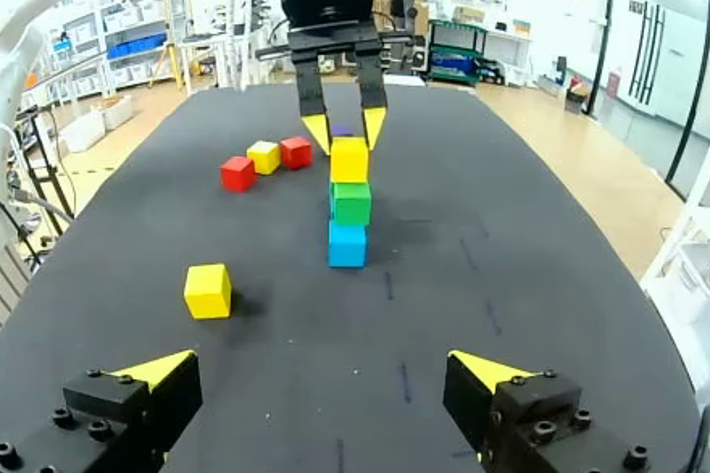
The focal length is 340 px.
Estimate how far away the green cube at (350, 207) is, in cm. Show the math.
Actual size ~ 3.5 cm
Endpoints: (350, 183), (350, 225)
Size in pixels = 225 - 183 = 42 px
Distance from the camera = focal length * actual size / size in pixels = 340 * 3.5 / 42 = 28.3 cm
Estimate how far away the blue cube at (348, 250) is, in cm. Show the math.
Actual size ~ 3.5 cm
Endpoints: (348, 226), (348, 267)
Size in pixels = 267 - 226 = 41 px
Distance from the camera = focal length * actual size / size in pixels = 340 * 3.5 / 41 = 29.0 cm
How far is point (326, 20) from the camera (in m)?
0.237
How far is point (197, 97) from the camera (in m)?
0.700
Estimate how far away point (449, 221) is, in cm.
34.8
